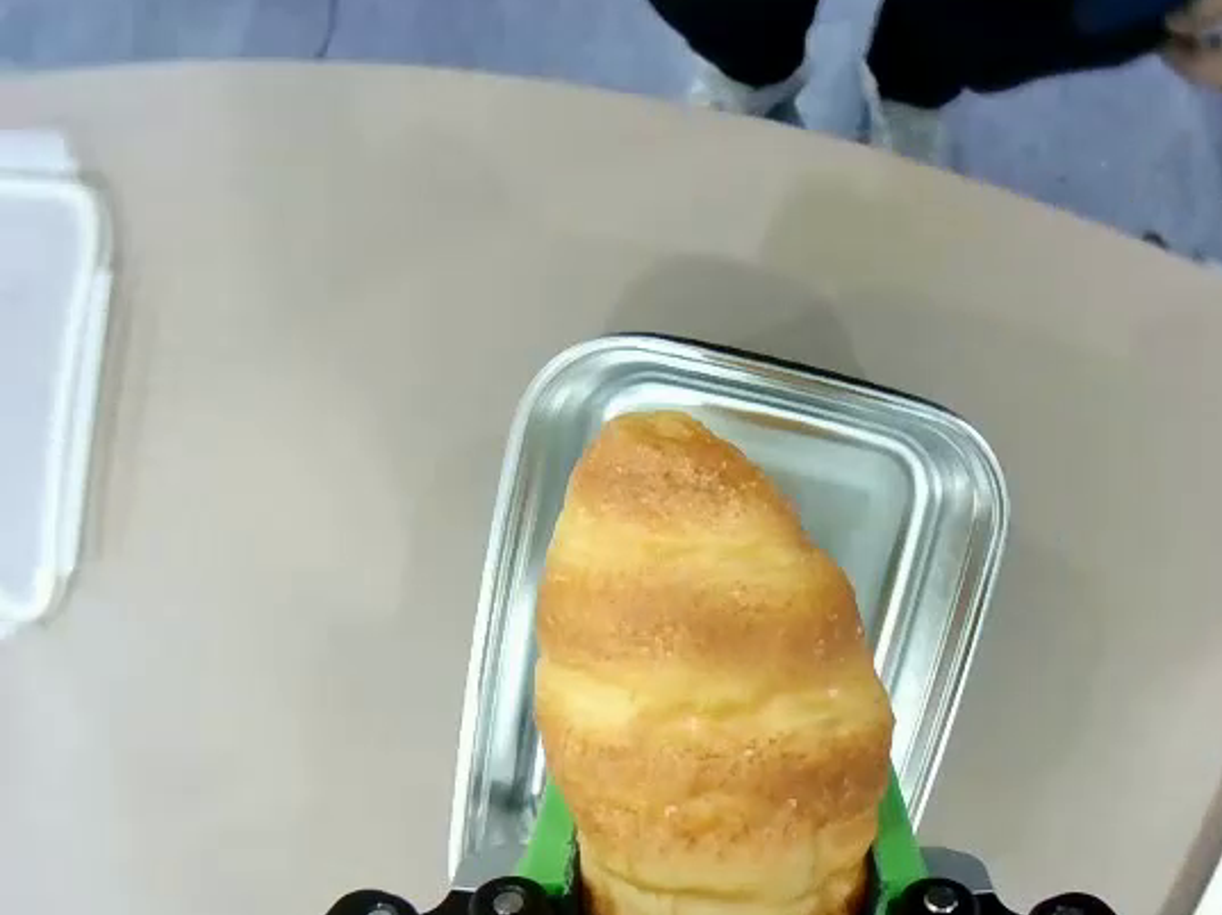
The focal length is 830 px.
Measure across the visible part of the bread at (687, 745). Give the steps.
Real size ≈ 4.8 cm
Endpoints: (551, 774), (889, 703)
Apparent size = √((889 - 551)² + (774 - 703)²) = 345 px
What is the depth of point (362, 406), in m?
0.254
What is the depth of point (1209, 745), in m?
0.267
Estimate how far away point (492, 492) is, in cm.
25.8
